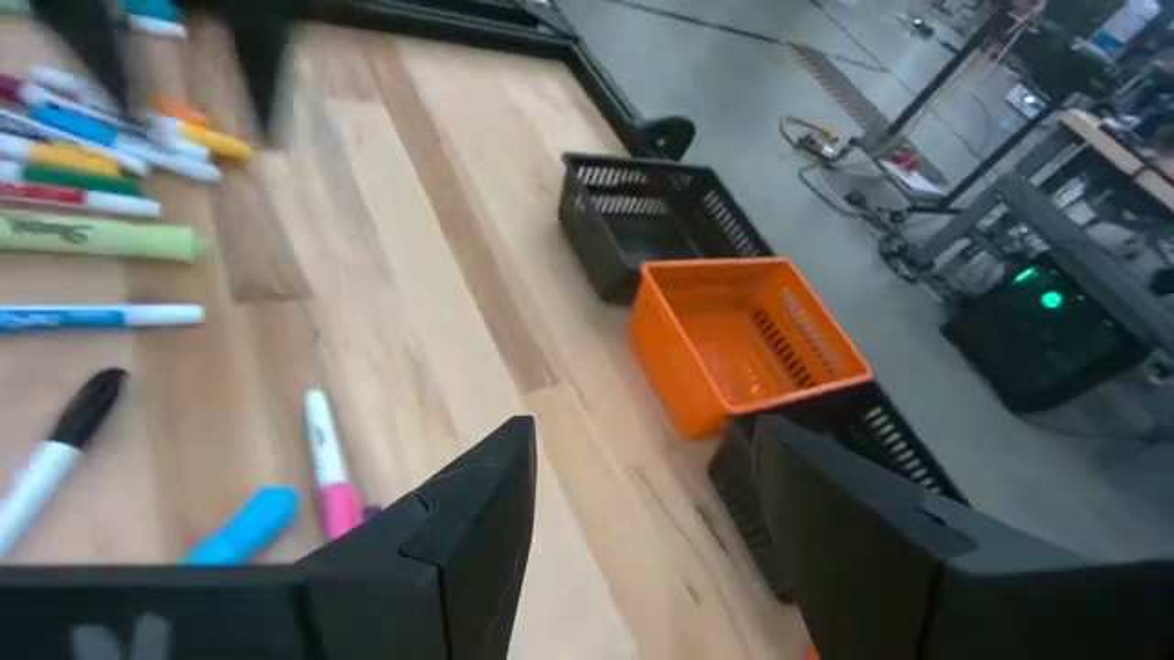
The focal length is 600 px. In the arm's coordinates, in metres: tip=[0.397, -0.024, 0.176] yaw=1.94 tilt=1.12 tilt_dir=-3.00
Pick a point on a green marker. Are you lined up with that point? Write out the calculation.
Green marker: pixel (30, 231)
Where the gripper would land if it went straight down: (410, 655)
Gap right in the image ≈ -0.208 m
Gap up in the image ≈ 0.155 m
Image right, in the arm's axes = (cos(yaw), sin(yaw)) = (cos(1.94), sin(1.94)) = (-0.361, 0.933)
Image up, in the arm's axes = (-sin(yaw), cos(yaw)) = (-0.933, -0.361)
Move = gap right × image right + gap up × image up = -0.208 × (-0.361, 0.933) + 0.155 × (-0.933, -0.361) = (-0.070, -0.250) m
New position = tip + move = (0.397, -0.024) + (-0.070, -0.250) = (0.327, -0.274) m
Length of the move = √((-0.070)² + (-0.250)²) = 0.260 m
Lined up (within 0.02 m)? 0.260 ≥ 0.02, so no
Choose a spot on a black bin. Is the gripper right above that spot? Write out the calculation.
Black bin: pixel (646, 209)
Where the gripper would land if it went straight down: (410, 655)
Gap right in the image ≈ 0.131 m
Gap up in the image ≈ 0.357 m
Image right, in the arm's axes = (cos(yaw), sin(yaw)) = (cos(1.94), sin(1.94)) = (-0.361, 0.933)
Image up, in the arm's axes = (-sin(yaw), cos(yaw)) = (-0.933, -0.361)
Move = gap right × image right + gap up × image up = 0.131 × (-0.361, 0.933) + 0.357 × (-0.933, -0.361) = (-0.380, -0.007) m
New position = tip + move = (0.397, -0.024) + (-0.380, -0.007) = (0.017, -0.031) m
Length of the move = √((-0.380)² + (-0.007)²) = 0.380 m
Lined up (within 0.02 m)? 0.380 ≥ 0.02, so no
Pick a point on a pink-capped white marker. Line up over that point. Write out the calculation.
Pink-capped white marker: pixel (340, 497)
Where the gripper would land if it went straight down: (410, 655)
Gap right in the image ≈ -0.044 m
Gap up in the image ≈ 0.057 m
Image right, in the arm's axes = (cos(yaw), sin(yaw)) = (cos(1.94), sin(1.94)) = (-0.361, 0.933)
Image up, in the arm's axes = (-sin(yaw), cos(yaw)) = (-0.933, -0.361)
Move = gap right × image right + gap up × image up = -0.044 × (-0.361, 0.933) + 0.057 × (-0.933, -0.361) = (-0.037, -0.062) m
New position = tip + move = (0.397, -0.024) + (-0.037, -0.062) = (0.360, -0.086) m
Length of the move = √((-0.037)² + (-0.062)²) = 0.072 m
Already lined up (within 0.02 m)? 0.072 ≥ 0.02, so no
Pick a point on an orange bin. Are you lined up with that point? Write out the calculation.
Orange bin: pixel (743, 349)
Where the gripper would land if it went straight down: (410, 655)
Gap right in the image ≈ 0.209 m
Gap up in the image ≈ 0.232 m
Image right, in the arm's axes = (cos(yaw), sin(yaw)) = (cos(1.94), sin(1.94)) = (-0.361, 0.933)
Image up, in the arm's axes = (-sin(yaw), cos(yaw)) = (-0.933, -0.361)
Move = gap right × image right + gap up × image up = 0.209 × (-0.361, 0.933) + 0.232 × (-0.933, -0.361) = (-0.292, 0.111) m
New position = tip + move = (0.397, -0.024) + (-0.292, 0.111) = (0.105, 0.087) m
Length of the move = √((-0.292)² + 0.111²) = 0.312 m
Lined up (within 0.02 m)? 0.312 ≥ 0.02, so no
